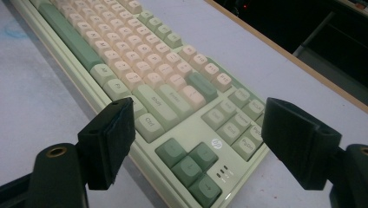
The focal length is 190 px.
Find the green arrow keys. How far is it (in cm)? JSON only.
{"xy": [188, 167], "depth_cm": 14.0}
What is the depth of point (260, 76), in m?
0.318
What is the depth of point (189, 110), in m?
0.178
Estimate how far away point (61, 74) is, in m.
0.195
